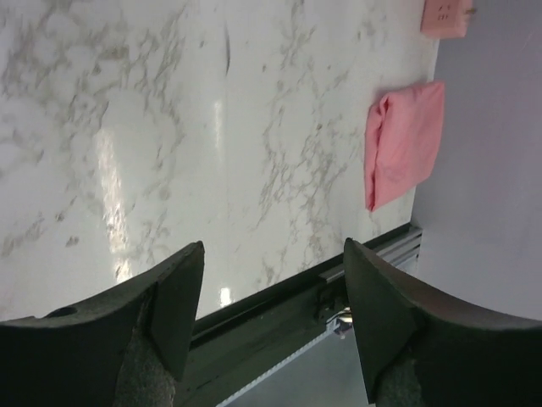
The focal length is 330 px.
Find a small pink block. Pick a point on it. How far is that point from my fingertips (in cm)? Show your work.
Where the fingertips would meet: at (272, 246), depth ≈ 14.9 cm
Small pink block: at (445, 20), depth ≈ 57.4 cm
Ahead = object depth - fingertip depth = 57.4 - 14.9 = 42.5 cm
Right of the fingertips ≈ 29.8 cm
Down from the fingertips ≈ -34.0 cm
Straight-line distance = √(ahead² + right² + down²) = √(42.5² + 29.8² + (-34.0)²) = 62.1 cm
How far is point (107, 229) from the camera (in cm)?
31.3
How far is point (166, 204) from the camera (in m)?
0.347
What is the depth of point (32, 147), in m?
0.258
